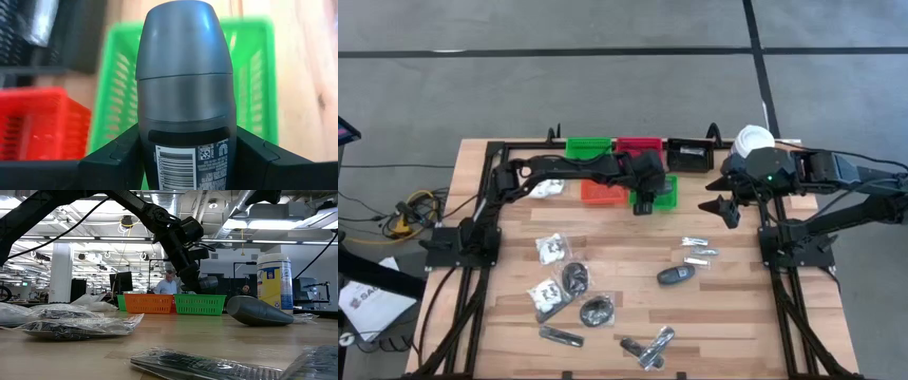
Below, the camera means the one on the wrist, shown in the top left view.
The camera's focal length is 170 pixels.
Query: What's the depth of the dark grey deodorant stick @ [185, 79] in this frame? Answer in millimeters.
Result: 63 millimeters
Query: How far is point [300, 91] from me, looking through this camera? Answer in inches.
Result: 5.7 inches
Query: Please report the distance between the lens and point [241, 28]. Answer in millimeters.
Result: 113 millimeters
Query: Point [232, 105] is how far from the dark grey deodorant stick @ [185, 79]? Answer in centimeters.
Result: 2.5 centimeters
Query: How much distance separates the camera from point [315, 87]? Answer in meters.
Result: 0.142 meters
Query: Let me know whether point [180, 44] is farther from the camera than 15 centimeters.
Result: no
